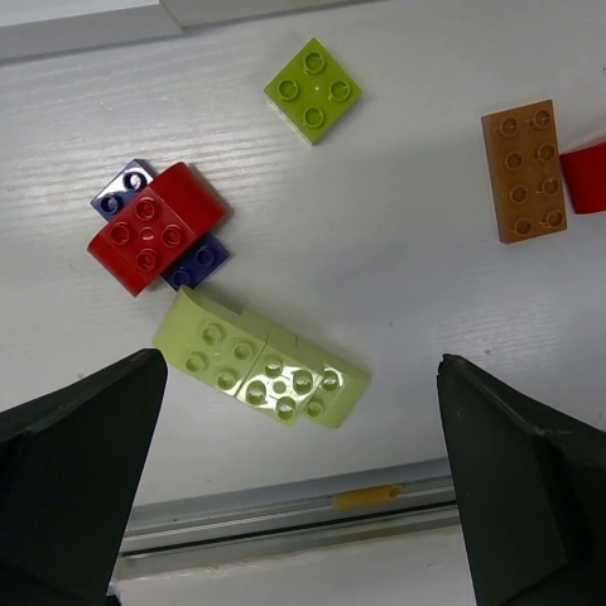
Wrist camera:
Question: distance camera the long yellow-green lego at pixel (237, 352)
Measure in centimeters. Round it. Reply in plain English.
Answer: The z-distance from the camera to the long yellow-green lego at pixel (237, 352) is 23 cm.

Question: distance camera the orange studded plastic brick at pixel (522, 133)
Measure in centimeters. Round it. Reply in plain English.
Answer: The z-distance from the camera to the orange studded plastic brick at pixel (522, 133) is 24 cm.

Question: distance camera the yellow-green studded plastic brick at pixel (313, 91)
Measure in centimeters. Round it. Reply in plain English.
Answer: The z-distance from the camera to the yellow-green studded plastic brick at pixel (313, 91) is 22 cm.

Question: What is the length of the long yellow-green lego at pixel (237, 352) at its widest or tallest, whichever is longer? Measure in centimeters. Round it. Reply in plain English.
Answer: In the real world, the longest dimension of the long yellow-green lego at pixel (237, 352) is about 11 cm.

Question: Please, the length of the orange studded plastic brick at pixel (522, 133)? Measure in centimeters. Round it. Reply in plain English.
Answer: The longest visible dimension of the orange studded plastic brick at pixel (522, 133) is 6 cm.

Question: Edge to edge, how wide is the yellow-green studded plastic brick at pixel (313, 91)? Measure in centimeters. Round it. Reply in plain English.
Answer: In reality, the yellow-green studded plastic brick at pixel (313, 91) is 3 cm wide.

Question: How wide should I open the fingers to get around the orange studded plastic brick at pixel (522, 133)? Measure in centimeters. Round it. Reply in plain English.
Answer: The real width of the orange studded plastic brick at pixel (522, 133) is roughly 3 cm.

